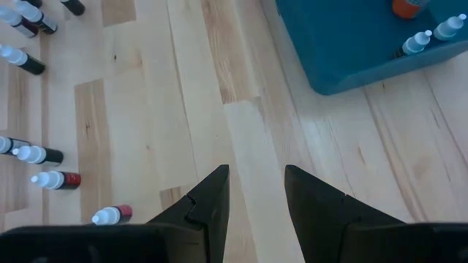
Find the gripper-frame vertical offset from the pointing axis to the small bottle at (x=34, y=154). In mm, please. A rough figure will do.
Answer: 49 millimetres down
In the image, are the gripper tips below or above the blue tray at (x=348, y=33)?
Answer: below
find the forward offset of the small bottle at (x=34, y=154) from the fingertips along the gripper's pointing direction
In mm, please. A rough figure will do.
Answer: 119 millimetres
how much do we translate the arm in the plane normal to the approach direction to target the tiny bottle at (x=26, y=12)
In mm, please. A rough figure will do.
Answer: 262 millimetres to the left, 92 millimetres up
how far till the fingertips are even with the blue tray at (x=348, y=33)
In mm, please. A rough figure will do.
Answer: 213 millimetres
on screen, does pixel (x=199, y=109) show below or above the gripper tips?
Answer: above
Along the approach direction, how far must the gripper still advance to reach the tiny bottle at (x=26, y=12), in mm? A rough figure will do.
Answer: 220 millimetres
